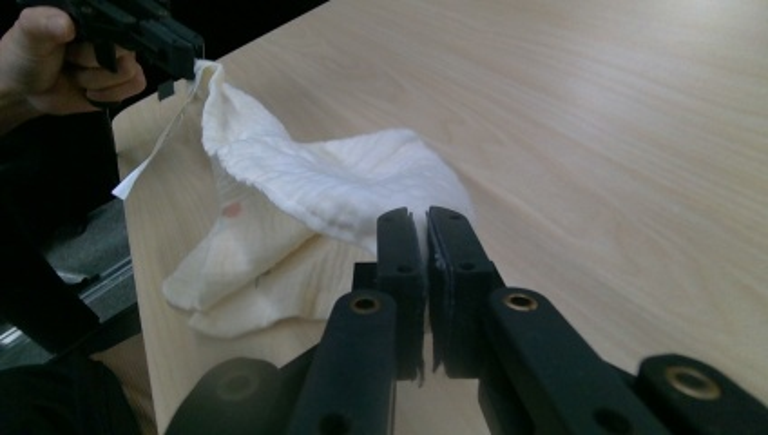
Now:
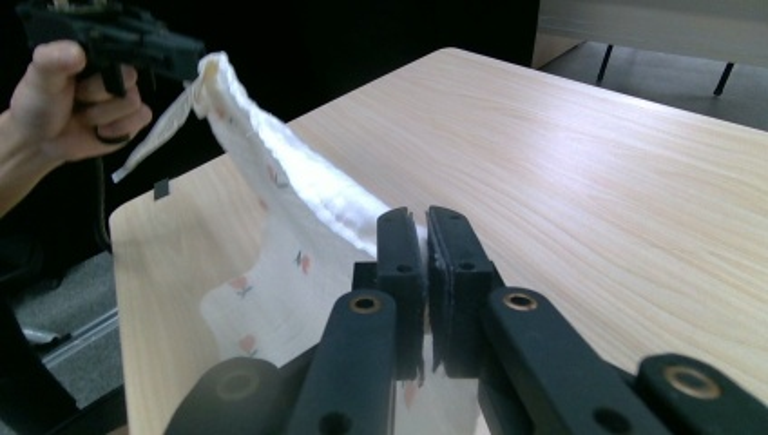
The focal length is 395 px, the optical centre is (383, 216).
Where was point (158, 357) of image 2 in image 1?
[166, 244]
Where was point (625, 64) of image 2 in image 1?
out of view
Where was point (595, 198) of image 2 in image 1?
[687, 42]
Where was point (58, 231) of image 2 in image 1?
[76, 174]
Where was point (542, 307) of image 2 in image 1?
on the gripper
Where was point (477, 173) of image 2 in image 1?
[529, 34]
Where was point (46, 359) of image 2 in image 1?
[80, 298]
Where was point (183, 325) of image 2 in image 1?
[193, 211]
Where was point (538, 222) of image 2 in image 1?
[614, 74]
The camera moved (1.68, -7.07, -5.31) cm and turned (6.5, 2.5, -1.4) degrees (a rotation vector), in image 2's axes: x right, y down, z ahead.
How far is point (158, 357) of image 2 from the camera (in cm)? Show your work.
In image 1: (166, 244)
Lens distortion: small
With the camera's turn undone = (166, 244) rotated by (-6.5, -2.5, 1.4) degrees = (138, 285)
Shift in y = 285 - 357 = -72 px
Pixels from centre = 285 - 216 = 69 px
Depth = (focal length · move down - pixels from centre · move ahead) / shift = (395 · (-7.07) - 69 · (-5.31)) / (-72) = (-2792.65 - (-366.39)) / (-72) = -2426.26 / (-72) = 33.7 cm
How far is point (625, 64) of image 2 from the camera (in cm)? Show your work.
In image 1: out of view, so can't triangulate
Depth ≈ 173.9 cm
